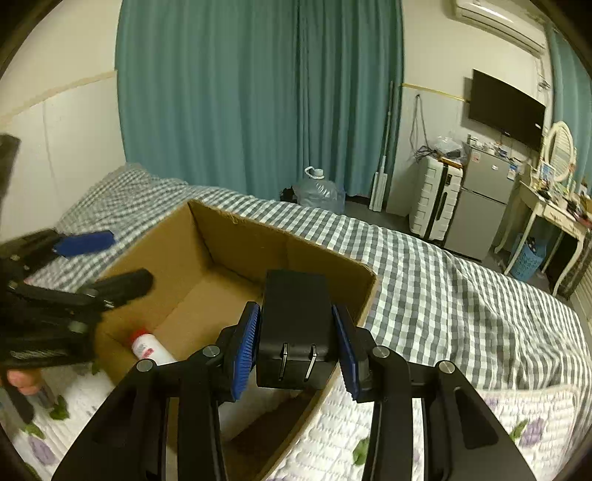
Looking at this photo, what's the depth of pixel (276, 85), in cm? Answer in a sentence. Pixel (276, 85) sits 148.5 cm from the camera.
From the camera, how far is pixel (343, 405), in cm? Answer in a sentence. The image puts pixel (343, 405) at a depth of 18.7 cm.
what is distance of pixel (478, 193) to the camera
(in cm) Answer in a sentence. Pixel (478, 193) appears at a camera distance of 115.7 cm.
how far pixel (366, 347) from pixel (343, 405)
(in cm) Answer in a sentence. The distance from pixel (366, 347) to pixel (343, 405) is 16.1 cm.
Tell me the distance between pixel (276, 85) and pixel (478, 193). (in cm) Answer in a sentence. From pixel (276, 85) to pixel (478, 193) it is 171.5 cm.
